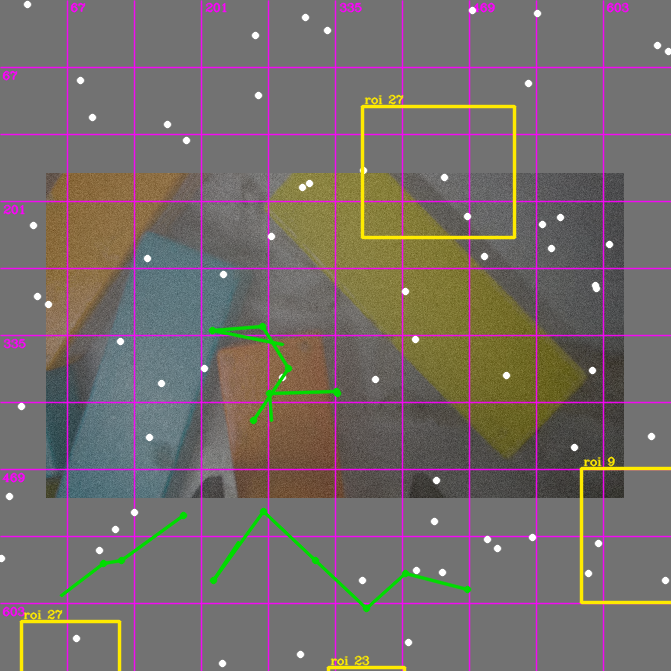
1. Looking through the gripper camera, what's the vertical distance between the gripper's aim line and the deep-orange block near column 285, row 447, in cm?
up by 1.4
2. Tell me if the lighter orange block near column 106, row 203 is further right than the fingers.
no
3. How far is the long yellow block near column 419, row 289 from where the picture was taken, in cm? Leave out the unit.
9.1
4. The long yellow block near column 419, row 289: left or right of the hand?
right
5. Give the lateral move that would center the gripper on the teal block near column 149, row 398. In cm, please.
left by 4.6
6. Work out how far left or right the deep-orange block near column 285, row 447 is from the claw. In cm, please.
left by 0.9
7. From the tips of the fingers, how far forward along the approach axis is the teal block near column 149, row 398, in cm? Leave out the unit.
1.0
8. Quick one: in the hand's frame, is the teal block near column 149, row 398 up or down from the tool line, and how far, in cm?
up by 2.3
